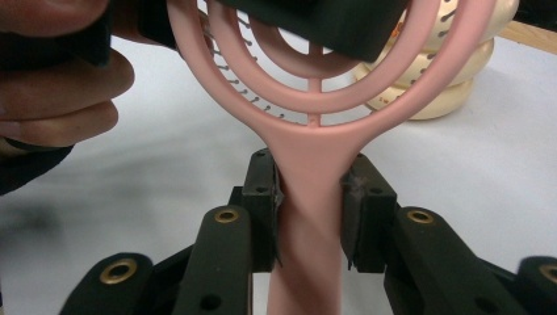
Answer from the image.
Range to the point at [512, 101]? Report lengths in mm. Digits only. 250
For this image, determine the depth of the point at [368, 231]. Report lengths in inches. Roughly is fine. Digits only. 3
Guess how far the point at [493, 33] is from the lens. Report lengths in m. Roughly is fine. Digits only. 0.19
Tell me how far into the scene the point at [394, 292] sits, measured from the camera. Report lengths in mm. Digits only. 70
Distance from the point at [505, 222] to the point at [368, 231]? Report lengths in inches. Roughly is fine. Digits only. 6
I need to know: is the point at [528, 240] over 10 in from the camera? no
